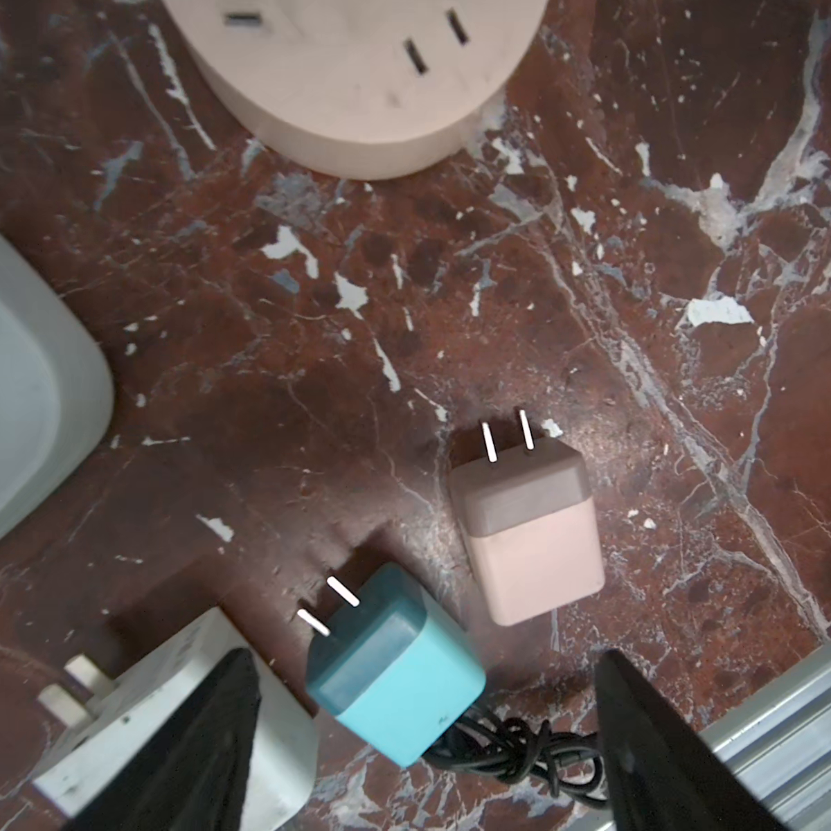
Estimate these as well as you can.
Operator: What's the approach distance from the fingertips to the white plug seen at 132,726?
Robot: 17 millimetres
Operator: By how much should the gripper move forward to bring its tips level with the pink plug seen at 527,548?
1) 108 millimetres 2) 10 millimetres 3) 23 millimetres 4) 50 millimetres
Robot: 4)
Operator: What's the image-vertical offset of the teal plug seen at 397,684 from the gripper's line in the wrist camera?
1) down by 46 millimetres 2) up by 46 millimetres
Robot: 1)
Operator: By how much should the gripper move forward to bring its tips level with the teal plug seen at 397,684?
1) 32 millimetres 2) 69 millimetres
Robot: 1)
Operator: Does the white plug seen at 132,726 lie left or right of the jaws?
1) left 2) right
Robot: 1)
